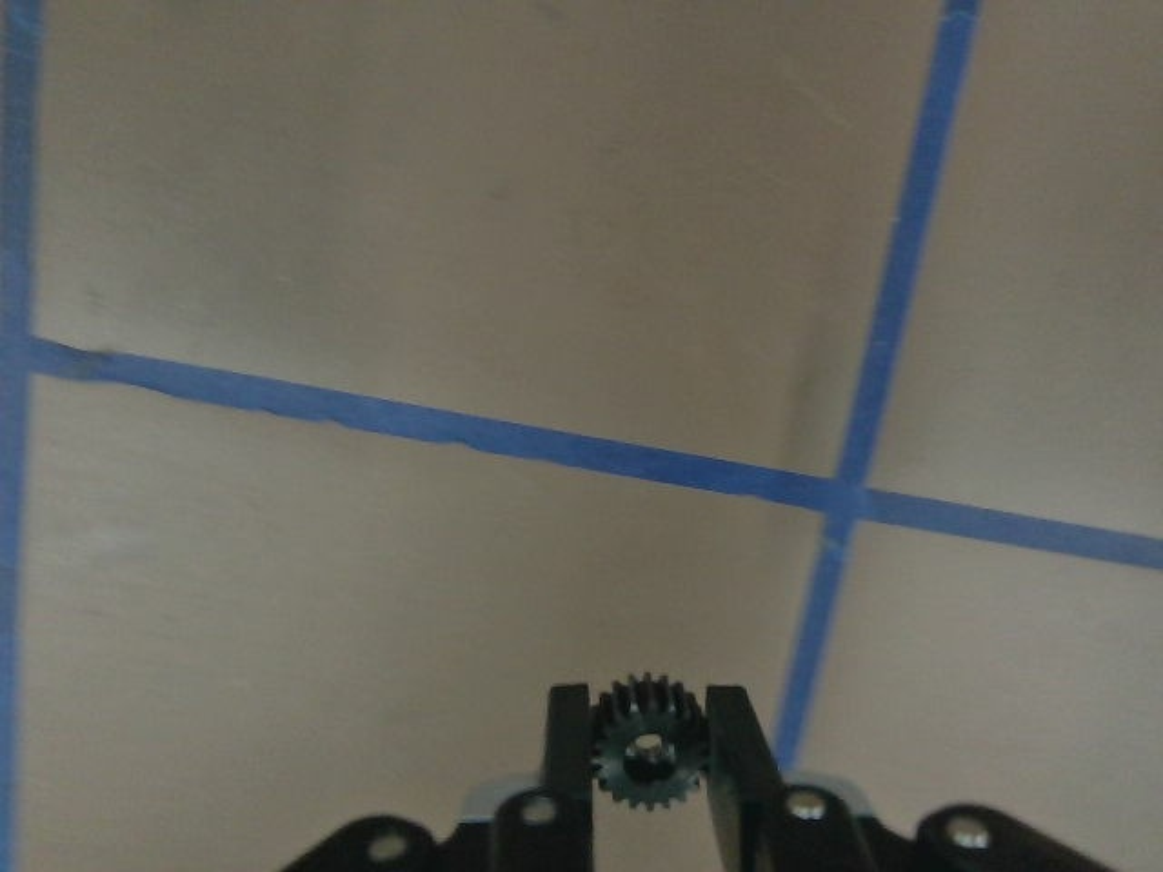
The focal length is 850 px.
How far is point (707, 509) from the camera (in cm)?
25.1
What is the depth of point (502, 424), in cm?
24.2
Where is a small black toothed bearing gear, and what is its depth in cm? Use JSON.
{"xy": [647, 722], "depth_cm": 14.8}
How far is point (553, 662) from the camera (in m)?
0.259
